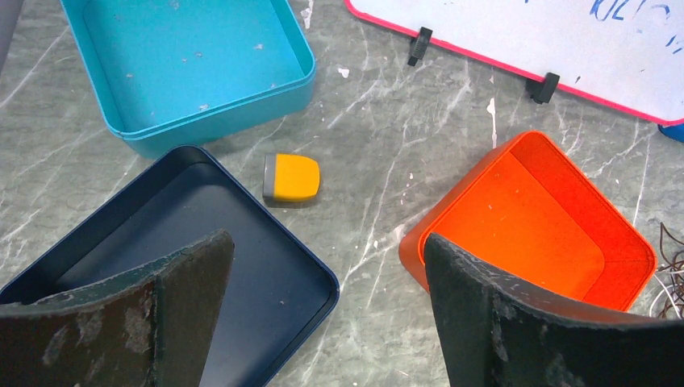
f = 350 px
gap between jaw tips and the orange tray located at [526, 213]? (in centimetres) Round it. Approx. 31 centimetres.
